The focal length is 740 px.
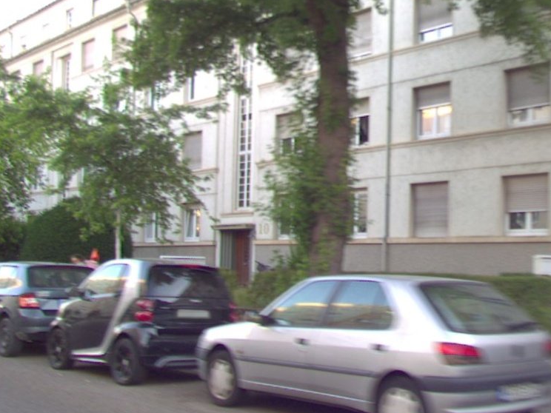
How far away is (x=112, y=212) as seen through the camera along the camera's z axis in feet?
73.7

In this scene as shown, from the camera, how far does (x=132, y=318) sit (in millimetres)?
9336

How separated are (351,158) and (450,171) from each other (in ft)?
29.0

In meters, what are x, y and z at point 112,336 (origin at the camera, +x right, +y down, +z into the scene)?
(-1.95, 1.57, 9.66)

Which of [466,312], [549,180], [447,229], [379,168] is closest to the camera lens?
[466,312]

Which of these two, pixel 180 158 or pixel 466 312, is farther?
pixel 180 158

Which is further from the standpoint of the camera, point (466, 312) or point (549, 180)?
point (549, 180)

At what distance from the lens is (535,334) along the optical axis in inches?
234

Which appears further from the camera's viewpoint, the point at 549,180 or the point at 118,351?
the point at 549,180

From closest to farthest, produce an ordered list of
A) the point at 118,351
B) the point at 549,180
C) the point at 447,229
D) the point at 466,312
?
the point at 466,312 < the point at 118,351 < the point at 549,180 < the point at 447,229

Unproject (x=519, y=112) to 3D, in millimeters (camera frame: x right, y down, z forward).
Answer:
(6962, -2639, 20457)

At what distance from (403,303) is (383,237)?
18.1 metres

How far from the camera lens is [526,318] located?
20.2 feet

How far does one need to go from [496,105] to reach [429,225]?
13.9ft

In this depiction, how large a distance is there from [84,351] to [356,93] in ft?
22.4

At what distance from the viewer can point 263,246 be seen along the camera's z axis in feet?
95.4

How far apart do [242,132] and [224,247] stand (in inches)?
186

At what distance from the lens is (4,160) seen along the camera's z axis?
1369 inches

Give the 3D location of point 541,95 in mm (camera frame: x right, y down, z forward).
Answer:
(7334, -3019, 19701)

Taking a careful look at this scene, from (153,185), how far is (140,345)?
488 inches

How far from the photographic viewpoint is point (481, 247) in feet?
68.1

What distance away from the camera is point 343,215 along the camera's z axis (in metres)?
13.8

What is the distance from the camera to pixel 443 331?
219 inches
